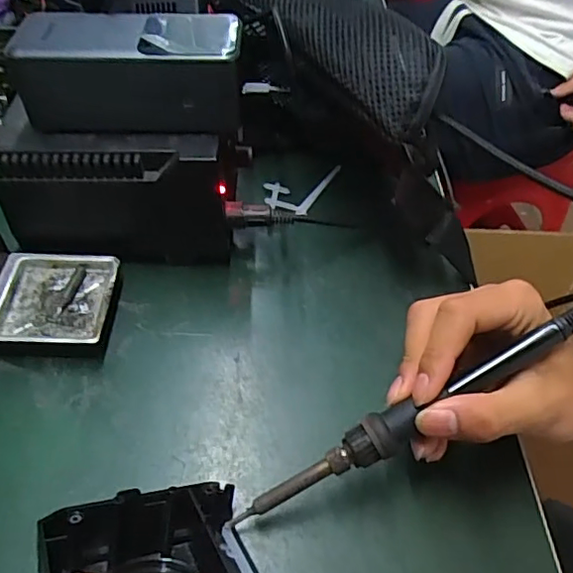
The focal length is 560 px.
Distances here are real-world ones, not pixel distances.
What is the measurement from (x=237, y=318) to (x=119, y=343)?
0.248 ft

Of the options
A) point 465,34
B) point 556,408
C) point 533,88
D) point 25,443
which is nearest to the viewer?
point 556,408

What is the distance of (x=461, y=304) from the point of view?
10.60 inches

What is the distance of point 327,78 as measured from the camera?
35.5 cm

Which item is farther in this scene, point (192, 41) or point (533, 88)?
point (533, 88)

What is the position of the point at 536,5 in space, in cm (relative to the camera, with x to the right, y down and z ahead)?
(36.2, -40.6, 81.0)

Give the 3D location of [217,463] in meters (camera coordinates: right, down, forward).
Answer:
(-0.038, 0.097, 0.306)

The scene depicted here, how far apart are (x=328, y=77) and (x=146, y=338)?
0.201 metres

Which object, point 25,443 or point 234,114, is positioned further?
point 234,114

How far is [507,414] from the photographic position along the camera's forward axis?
256 mm

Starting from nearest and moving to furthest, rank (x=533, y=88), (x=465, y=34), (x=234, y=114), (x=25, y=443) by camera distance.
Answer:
(x=25, y=443), (x=234, y=114), (x=533, y=88), (x=465, y=34)

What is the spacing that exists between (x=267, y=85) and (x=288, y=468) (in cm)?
22.3

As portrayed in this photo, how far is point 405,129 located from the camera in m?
0.329

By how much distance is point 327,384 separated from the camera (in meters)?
0.343

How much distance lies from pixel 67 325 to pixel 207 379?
93 mm

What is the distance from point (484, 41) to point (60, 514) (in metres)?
0.863

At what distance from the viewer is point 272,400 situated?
0.333 m

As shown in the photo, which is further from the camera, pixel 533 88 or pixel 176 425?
pixel 533 88

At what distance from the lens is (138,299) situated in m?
0.378

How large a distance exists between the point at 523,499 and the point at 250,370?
0.553 feet

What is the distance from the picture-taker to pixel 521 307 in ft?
0.914

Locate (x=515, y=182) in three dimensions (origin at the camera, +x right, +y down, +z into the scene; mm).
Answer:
(388, -175, 944)

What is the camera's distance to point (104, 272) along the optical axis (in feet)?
1.231
